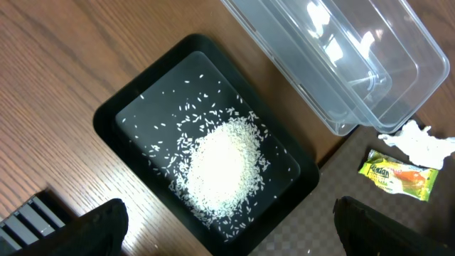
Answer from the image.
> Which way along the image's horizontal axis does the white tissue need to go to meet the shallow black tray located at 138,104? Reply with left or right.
left
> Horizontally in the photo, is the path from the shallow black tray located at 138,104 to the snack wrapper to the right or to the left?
right
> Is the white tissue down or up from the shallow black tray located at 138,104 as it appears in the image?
down
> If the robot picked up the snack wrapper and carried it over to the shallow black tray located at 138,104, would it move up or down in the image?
up
